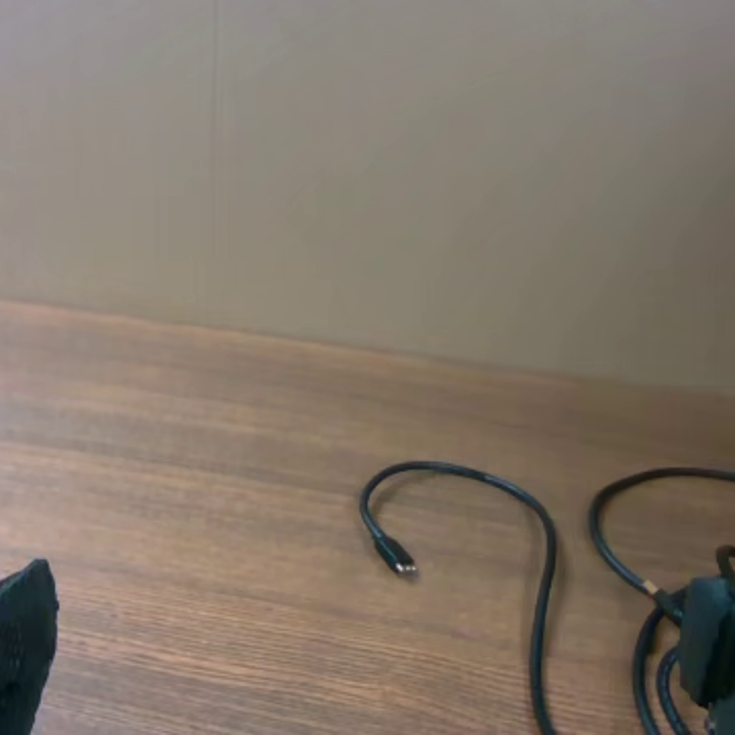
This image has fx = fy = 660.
The gap from the gripper tips to the small plug is around 29.1 cm.
